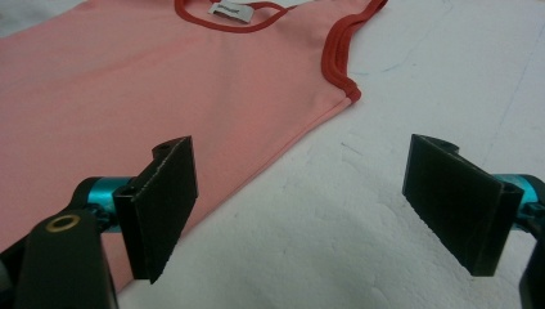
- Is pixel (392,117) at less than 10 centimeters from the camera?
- Nope.
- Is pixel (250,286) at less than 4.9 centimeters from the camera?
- Nope.
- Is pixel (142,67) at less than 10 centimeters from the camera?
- Nope.
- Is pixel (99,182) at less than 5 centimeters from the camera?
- Nope.
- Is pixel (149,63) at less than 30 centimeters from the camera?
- Yep.
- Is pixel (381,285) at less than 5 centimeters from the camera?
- Nope.
